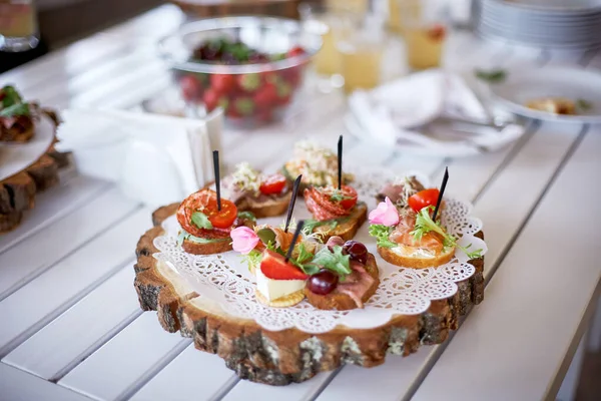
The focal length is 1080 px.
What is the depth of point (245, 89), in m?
1.36
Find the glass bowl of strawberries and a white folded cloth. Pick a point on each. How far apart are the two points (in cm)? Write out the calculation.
Glass bowl of strawberries: at (240, 64), depth ≈ 137.0 cm
White folded cloth: at (425, 107), depth ≈ 140.1 cm
Offset across the image ≈ 24.4 cm
Depth offset = 140.1 - 137.0 = 3.1 cm
Total distance = sqrt(offset across the image^2 + depth offset^2) = sqrt(24.4^2 + 3.1^2) = 24.6 cm
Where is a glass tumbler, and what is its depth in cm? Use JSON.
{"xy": [363, 54], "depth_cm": 148.2}
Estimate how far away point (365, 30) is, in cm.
152.1
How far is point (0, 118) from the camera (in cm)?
124.0
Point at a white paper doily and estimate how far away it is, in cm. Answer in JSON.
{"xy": [305, 316], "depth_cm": 101.6}
